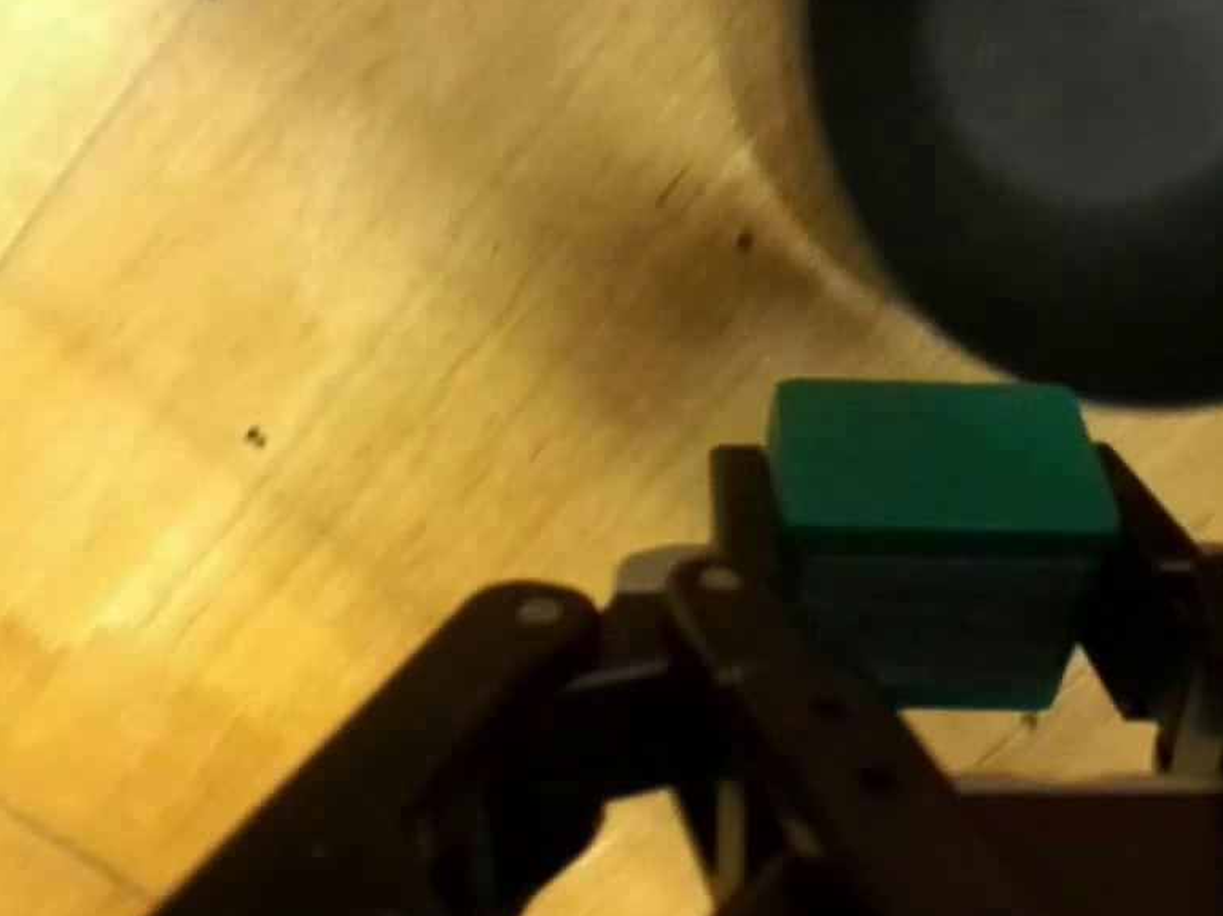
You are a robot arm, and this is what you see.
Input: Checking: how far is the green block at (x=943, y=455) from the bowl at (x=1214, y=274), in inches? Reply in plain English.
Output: The green block at (x=943, y=455) and the bowl at (x=1214, y=274) are 9.0 inches apart.
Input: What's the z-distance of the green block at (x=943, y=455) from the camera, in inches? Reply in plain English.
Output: Along the camera's viewing axis, the green block at (x=943, y=455) is 5.9 inches out.
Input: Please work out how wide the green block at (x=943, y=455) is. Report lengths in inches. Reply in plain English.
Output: The green block at (x=943, y=455) is roughly 1.6 inches across.
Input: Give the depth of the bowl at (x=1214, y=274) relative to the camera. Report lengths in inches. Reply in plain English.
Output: The bowl at (x=1214, y=274) lies at roughly 13.3 inches from the camera.
